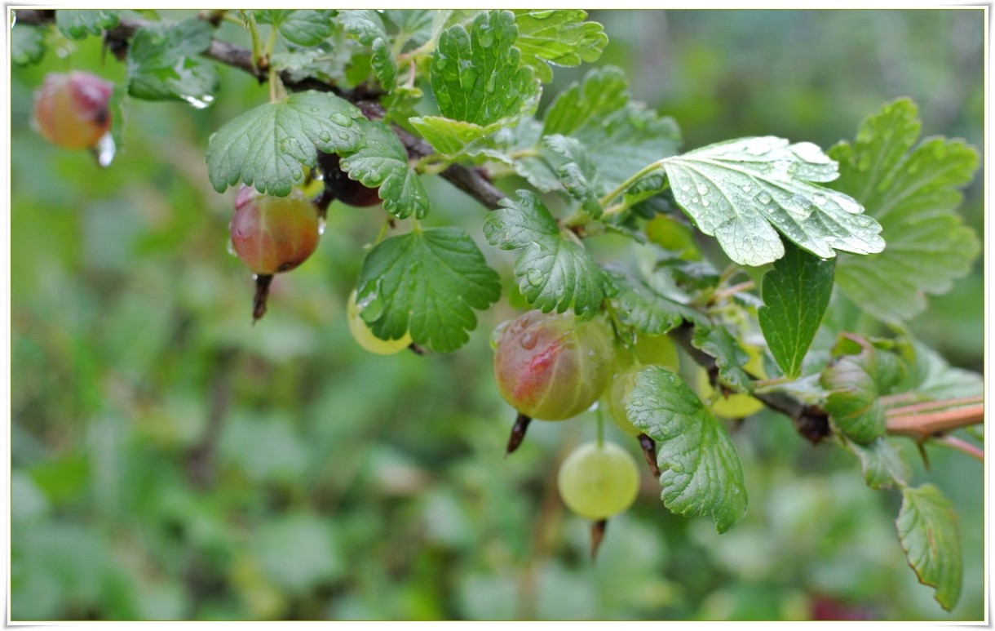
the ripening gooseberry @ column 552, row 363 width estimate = 17 mm
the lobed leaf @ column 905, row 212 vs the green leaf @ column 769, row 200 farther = The lobed leaf
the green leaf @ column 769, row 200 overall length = 29 mm
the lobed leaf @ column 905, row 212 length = 36 mm
